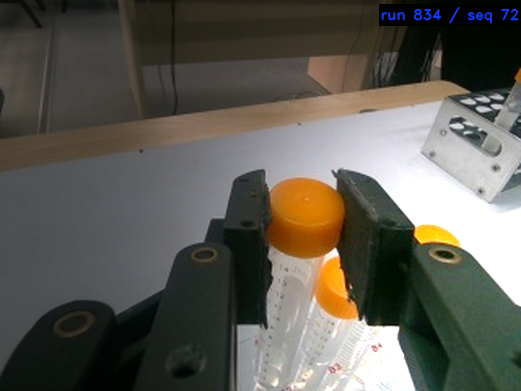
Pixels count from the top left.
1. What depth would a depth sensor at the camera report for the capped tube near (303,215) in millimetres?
97 millimeters
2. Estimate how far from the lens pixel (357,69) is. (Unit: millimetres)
1827 millimeters
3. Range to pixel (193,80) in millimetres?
2163 millimeters
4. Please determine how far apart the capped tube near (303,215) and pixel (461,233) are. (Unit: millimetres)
291 millimeters
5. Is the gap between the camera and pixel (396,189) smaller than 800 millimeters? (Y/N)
Y
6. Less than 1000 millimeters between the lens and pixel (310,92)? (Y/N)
N
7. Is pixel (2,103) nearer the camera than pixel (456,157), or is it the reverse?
pixel (456,157)
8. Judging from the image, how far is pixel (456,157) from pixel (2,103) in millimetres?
1935 millimeters
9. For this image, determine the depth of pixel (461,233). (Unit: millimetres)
327 millimeters
